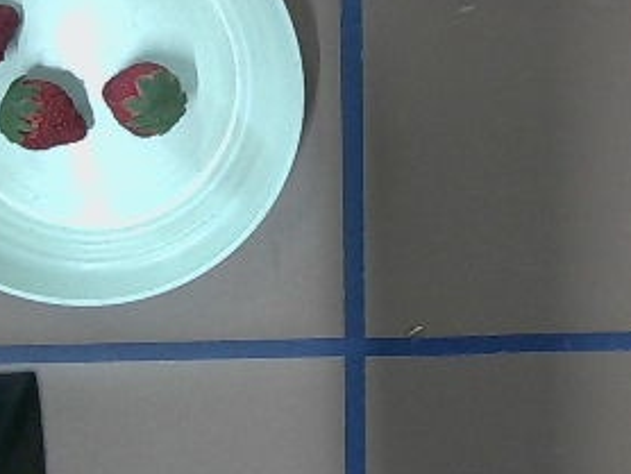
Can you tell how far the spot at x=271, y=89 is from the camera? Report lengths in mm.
That's 462 mm.
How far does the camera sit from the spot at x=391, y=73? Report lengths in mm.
473 mm.
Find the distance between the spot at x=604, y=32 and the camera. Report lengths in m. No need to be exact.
Close to 0.47 m.
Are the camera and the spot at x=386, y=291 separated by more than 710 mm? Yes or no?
no
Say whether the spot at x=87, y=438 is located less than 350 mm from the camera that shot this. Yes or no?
no
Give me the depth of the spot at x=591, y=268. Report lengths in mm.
Roughly 509 mm.
